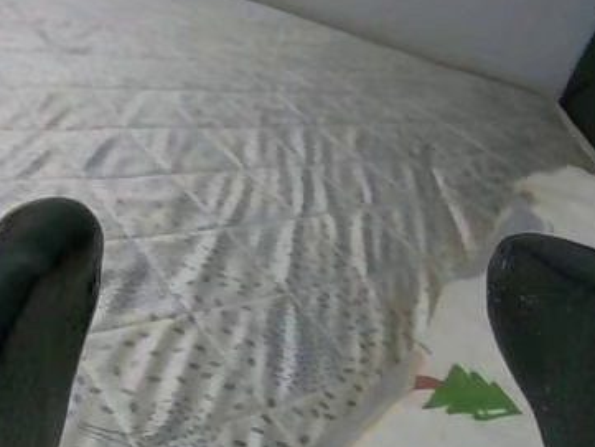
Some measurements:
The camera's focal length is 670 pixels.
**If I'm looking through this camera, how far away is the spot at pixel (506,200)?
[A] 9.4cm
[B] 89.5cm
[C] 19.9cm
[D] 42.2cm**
[B]

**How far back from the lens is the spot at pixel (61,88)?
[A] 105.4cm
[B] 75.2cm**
[B]

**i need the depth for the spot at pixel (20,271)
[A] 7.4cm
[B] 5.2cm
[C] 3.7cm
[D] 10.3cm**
[A]

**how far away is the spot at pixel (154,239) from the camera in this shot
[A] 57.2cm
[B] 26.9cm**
[A]

